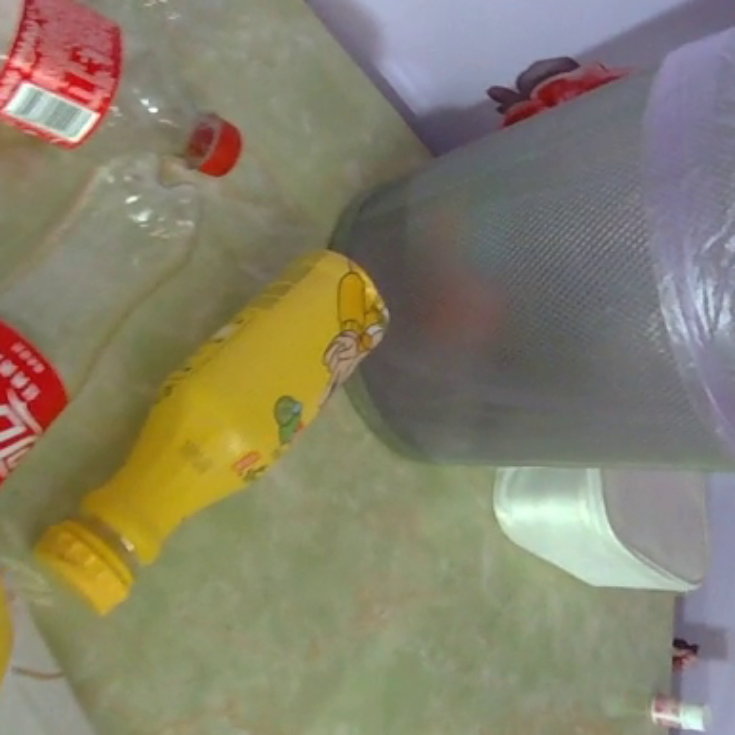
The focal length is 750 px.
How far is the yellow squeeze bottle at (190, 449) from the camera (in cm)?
35.9
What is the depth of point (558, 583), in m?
0.664
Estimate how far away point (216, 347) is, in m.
0.362
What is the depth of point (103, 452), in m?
0.355
